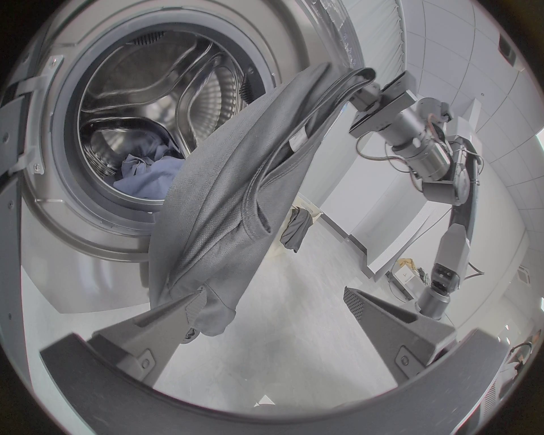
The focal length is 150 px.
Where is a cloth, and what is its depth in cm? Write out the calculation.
Pixel: (301, 221)
Endpoints: (287, 249), (306, 209)
Span in the image = √((306 − 287)² + (249 − 209)²) = 44 px
True span ≈ 20.9 cm
Distance from the camera = focal length × true span / span in the image = 150 × 20.9 / 44 = 71.2 cm
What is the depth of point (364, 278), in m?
1.42
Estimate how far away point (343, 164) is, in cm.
202.8
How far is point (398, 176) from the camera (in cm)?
184.8
